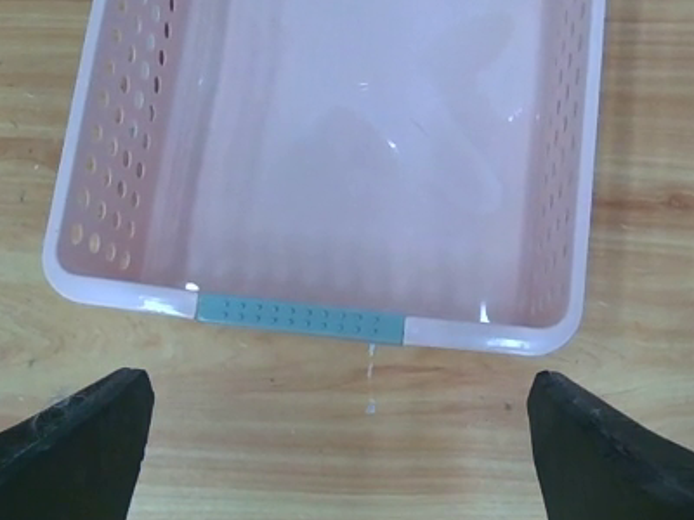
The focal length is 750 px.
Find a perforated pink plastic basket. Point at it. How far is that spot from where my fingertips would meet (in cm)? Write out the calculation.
Where the fingertips would meet: pixel (337, 388), depth ~ 14.9 cm
Perforated pink plastic basket: pixel (82, 174), depth ~ 30.4 cm
Ahead = object depth - fingertip depth = 30.4 - 14.9 = 15.5 cm
Right of the fingertips ~ -11.1 cm
Down from the fingertips ~ -6.7 cm
Total distance = sqrt(ahead**2 + right**2 + down**2) = sqrt(15.5**2 + (-11.1)**2 + (-6.7)**2) = 20.2 cm
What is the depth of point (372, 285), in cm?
36.5
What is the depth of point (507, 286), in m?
0.361
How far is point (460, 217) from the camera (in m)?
0.369
